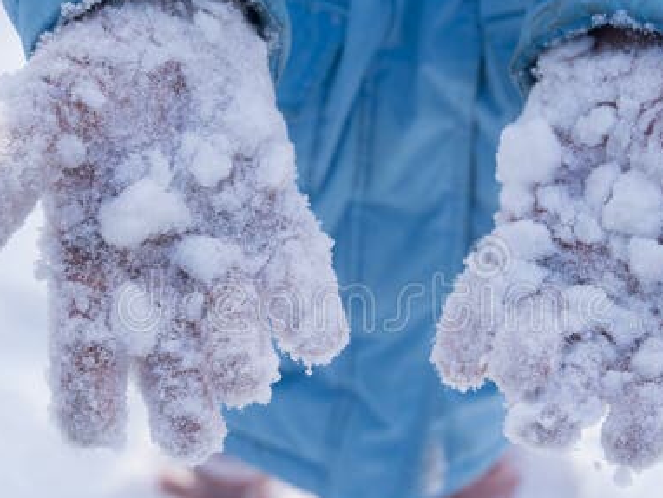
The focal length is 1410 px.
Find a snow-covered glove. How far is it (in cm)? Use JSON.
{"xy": [153, 216], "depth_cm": 57.1}
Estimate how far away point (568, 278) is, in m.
0.598
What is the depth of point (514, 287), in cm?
58.9
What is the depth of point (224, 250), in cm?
58.1
